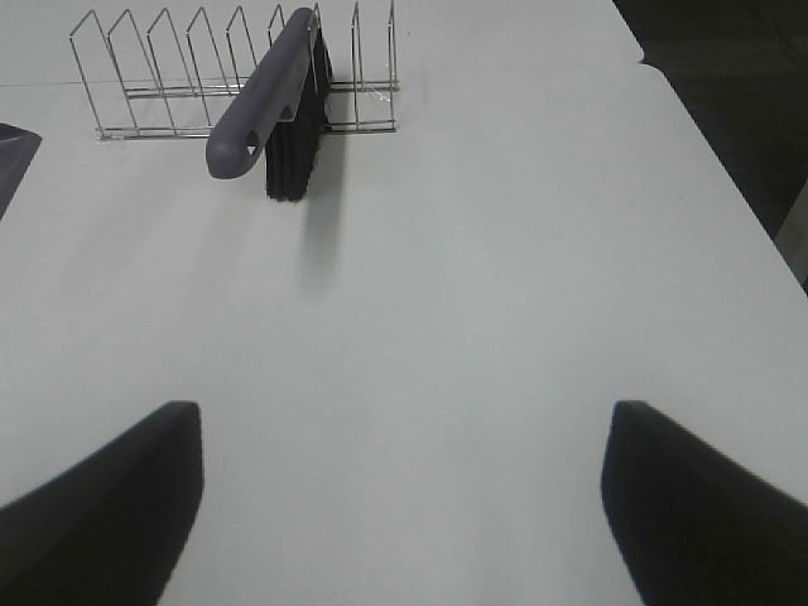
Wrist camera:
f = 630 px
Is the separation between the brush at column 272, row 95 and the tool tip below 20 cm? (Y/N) N
